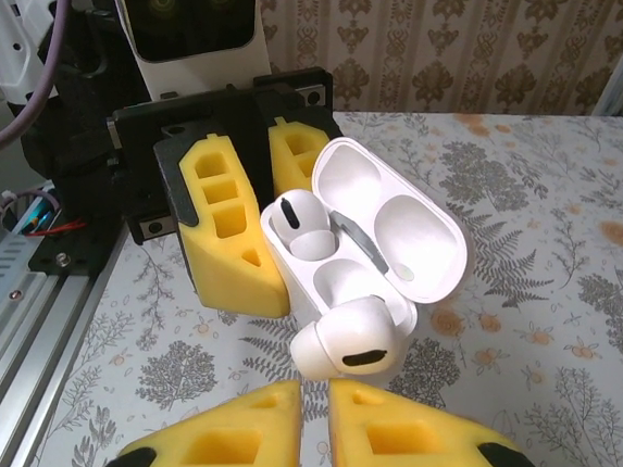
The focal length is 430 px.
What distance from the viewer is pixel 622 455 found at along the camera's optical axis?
30.3 centimetres

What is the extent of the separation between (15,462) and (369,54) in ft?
2.193

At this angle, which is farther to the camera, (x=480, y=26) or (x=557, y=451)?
(x=480, y=26)

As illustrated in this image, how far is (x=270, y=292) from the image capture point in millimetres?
122

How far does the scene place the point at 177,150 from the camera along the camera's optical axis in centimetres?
14.5

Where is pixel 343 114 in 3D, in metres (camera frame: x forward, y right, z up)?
(0.664, 0.049, 0.185)

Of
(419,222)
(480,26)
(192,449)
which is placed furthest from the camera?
(480,26)

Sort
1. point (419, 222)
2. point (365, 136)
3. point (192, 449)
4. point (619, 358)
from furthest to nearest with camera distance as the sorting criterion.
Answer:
point (365, 136)
point (619, 358)
point (419, 222)
point (192, 449)

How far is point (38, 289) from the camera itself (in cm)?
40.0

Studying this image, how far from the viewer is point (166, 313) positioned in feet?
1.263

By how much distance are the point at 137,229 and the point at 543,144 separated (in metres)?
0.605

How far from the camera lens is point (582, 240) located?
467 millimetres

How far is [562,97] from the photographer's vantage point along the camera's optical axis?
0.736 meters

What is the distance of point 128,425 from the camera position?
31.1 centimetres

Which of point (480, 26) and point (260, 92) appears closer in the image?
point (260, 92)

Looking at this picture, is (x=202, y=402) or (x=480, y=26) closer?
(x=202, y=402)

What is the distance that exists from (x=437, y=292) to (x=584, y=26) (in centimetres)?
76.2

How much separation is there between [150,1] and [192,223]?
0.085m

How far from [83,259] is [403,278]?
1.317ft

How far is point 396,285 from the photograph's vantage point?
0.340ft

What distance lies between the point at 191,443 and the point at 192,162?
97mm

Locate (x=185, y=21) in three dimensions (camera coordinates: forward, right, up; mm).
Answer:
(159, -47, 80)

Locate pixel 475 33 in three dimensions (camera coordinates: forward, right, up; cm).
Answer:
(66.4, 25.7, 31.4)
